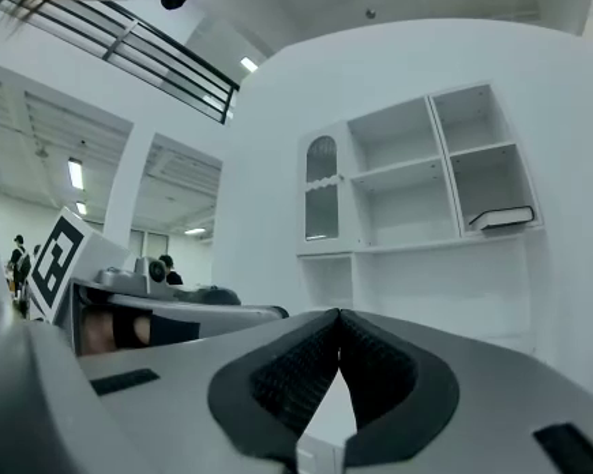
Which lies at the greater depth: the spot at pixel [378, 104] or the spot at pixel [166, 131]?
spot at pixel [166, 131]
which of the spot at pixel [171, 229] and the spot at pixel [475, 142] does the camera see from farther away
spot at pixel [171, 229]
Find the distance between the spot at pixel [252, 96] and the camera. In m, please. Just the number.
2.06
